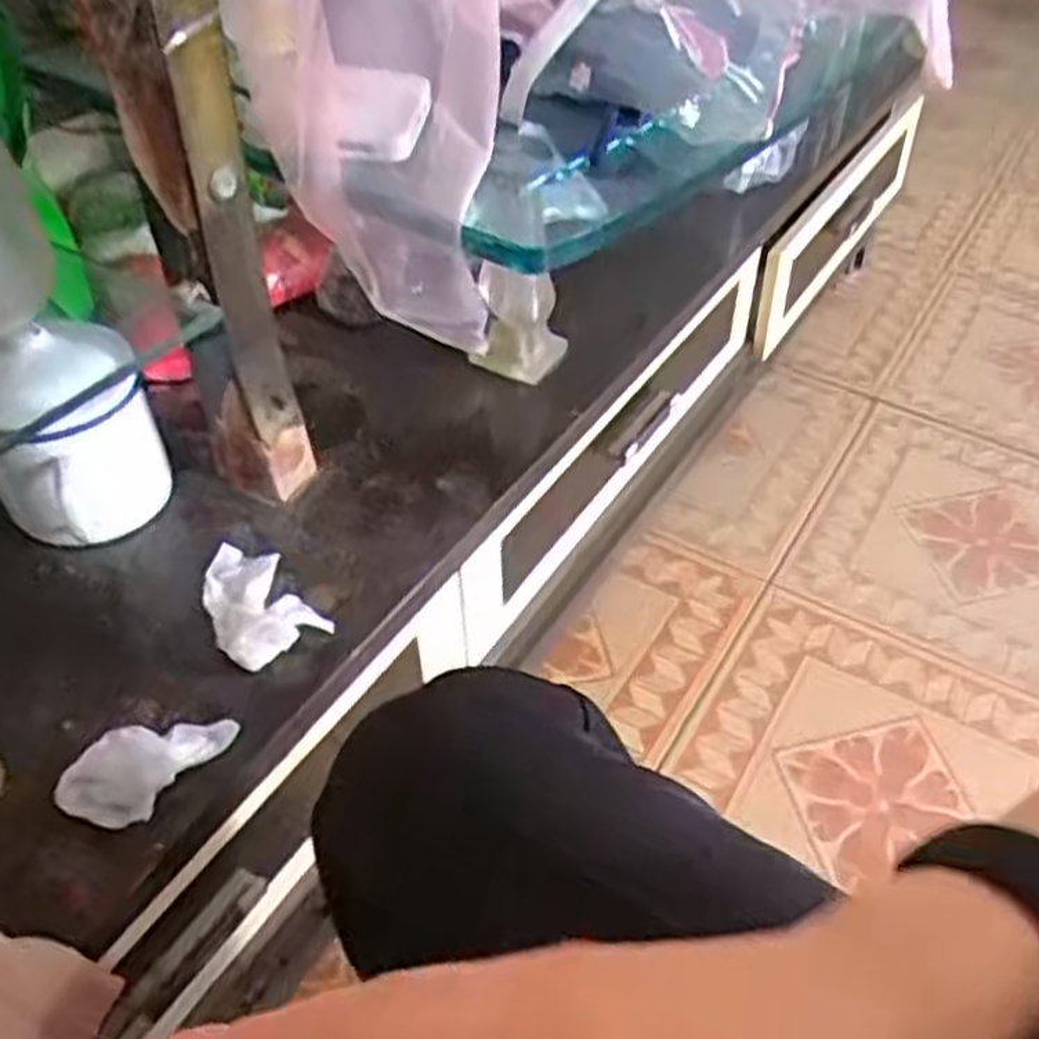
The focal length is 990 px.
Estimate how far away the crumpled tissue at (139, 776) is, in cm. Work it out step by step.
Edges: (101, 828), (225, 719)
True size ~ 8.9 cm
Size in pixels = sqrt((225 - 101)**2 + (828 - 719)**2) = 165 px
Distance = focal length * true size / size in pixels = 990 * 8.9 / 165 = 53.4 cm
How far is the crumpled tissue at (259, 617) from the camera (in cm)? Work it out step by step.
Edges: (214, 555), (290, 649)
True size ~ 7.7 cm
Size in pixels = sqrt((290 - 214)**2 + (649 - 555)**2) = 121 px
Distance = focal length * true size / size in pixels = 990 * 7.7 / 121 = 63.0 cm
